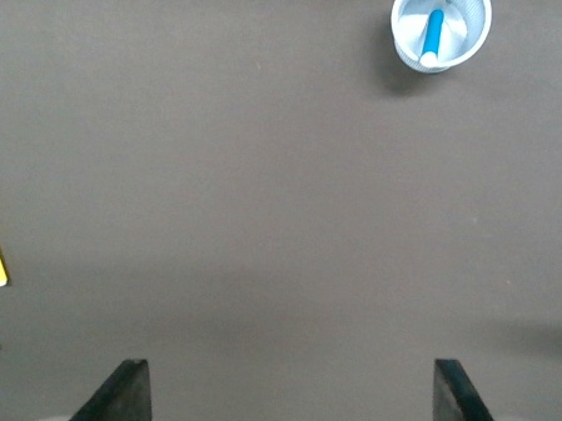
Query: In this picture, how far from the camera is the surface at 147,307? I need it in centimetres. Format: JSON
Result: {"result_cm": 64.9}
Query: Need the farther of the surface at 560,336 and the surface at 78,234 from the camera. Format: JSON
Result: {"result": "surface at 78,234"}
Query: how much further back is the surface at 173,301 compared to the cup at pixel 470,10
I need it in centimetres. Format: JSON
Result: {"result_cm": 19.0}
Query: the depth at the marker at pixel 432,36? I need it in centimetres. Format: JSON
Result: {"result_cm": 44.9}
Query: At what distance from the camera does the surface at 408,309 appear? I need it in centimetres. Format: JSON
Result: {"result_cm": 58.5}
